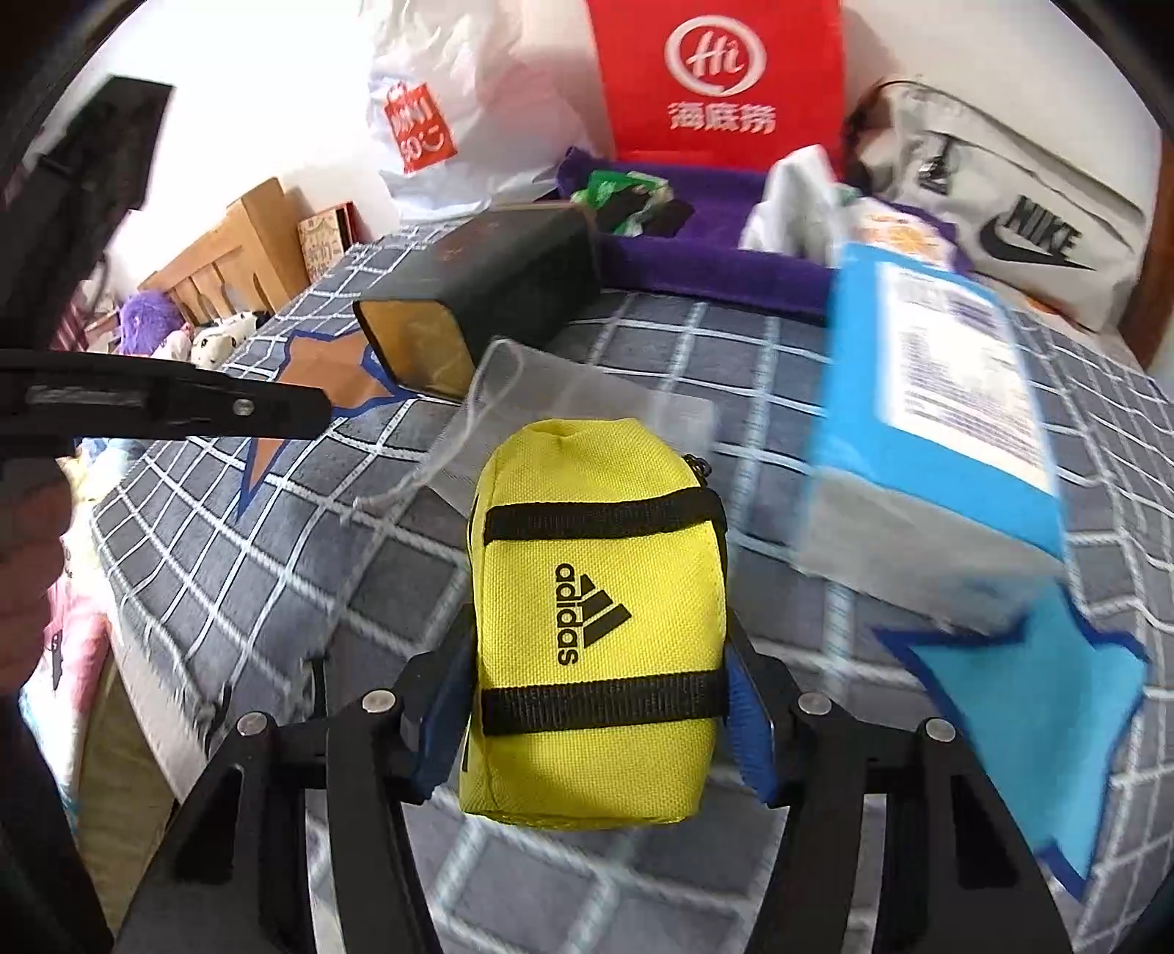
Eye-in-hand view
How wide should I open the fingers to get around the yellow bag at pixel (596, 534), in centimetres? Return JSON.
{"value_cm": 5.5}
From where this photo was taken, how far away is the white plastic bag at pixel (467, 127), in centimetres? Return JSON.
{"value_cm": 29.7}
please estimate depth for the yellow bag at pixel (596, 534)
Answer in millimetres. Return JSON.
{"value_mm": 107}
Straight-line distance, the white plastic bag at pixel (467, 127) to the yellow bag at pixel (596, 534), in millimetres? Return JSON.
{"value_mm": 415}
